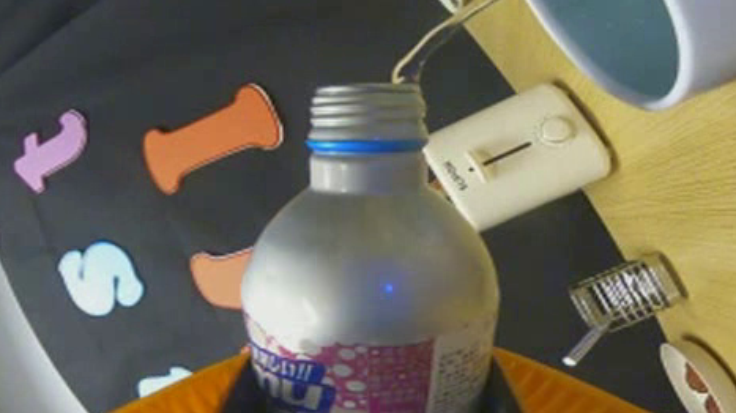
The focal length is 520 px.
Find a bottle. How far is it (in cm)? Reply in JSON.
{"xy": [374, 297], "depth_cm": 10.0}
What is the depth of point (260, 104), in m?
0.799
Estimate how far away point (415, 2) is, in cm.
74.8
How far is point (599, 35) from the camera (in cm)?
12.2
